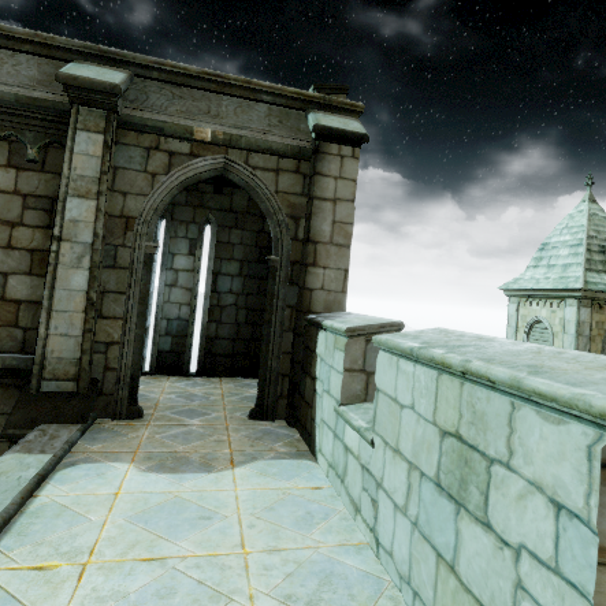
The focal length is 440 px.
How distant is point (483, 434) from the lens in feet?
7.44

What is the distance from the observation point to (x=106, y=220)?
6349 mm

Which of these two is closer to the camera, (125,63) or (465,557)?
(465,557)

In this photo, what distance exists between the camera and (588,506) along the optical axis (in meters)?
1.62

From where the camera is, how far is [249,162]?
6762mm

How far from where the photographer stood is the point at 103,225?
6.39 metres

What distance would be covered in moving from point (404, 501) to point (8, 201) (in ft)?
21.1

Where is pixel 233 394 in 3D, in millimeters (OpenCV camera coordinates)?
(-1273, 1698, 8501)

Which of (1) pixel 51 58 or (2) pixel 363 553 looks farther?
(1) pixel 51 58

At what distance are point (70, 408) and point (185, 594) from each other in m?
3.83

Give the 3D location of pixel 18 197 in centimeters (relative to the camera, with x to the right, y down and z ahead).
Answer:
(-395, -150, 637)

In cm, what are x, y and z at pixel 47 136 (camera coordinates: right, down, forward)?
(-361, -239, 638)

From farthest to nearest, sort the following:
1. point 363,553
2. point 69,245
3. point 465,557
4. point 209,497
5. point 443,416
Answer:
point 69,245, point 209,497, point 363,553, point 443,416, point 465,557

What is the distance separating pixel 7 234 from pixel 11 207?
386 millimetres

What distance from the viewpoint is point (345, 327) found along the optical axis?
4.67 m

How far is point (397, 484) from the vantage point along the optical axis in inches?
127

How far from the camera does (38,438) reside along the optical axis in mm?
5331

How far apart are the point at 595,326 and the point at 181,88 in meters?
20.7

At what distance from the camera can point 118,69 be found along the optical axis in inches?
250

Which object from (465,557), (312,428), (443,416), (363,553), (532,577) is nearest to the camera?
(532,577)

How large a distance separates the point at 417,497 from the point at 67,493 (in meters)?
3.19

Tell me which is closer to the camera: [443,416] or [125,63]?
[443,416]

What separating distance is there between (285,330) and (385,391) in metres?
3.56
